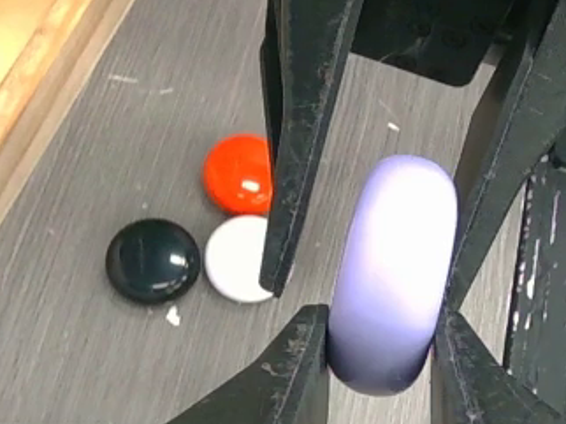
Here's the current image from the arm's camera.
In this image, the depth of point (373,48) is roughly 19.4 centimetres.
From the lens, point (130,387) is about 36.9 centimetres away.
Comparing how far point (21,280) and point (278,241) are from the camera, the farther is point (21,280).
